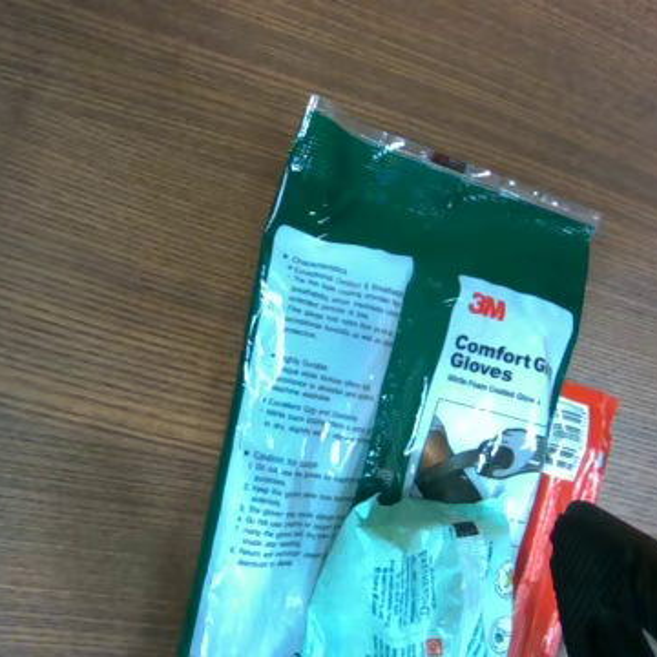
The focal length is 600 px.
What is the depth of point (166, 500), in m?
0.204
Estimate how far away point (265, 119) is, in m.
0.211
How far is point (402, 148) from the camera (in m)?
0.218
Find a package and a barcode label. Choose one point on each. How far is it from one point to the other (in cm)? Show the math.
Package: pixel (424, 263), depth ≈ 21.3 cm
Barcode label: pixel (570, 417), depth ≈ 23.9 cm
Gap across the image ≈ 8.9 cm
Depth gap = 23.9 - 21.3 = 2.6 cm
Straight-line distance = sqrt(gap across the image^2 + depth gap^2) = sqrt(8.9^2 + 2.6^2) = 9.3 cm
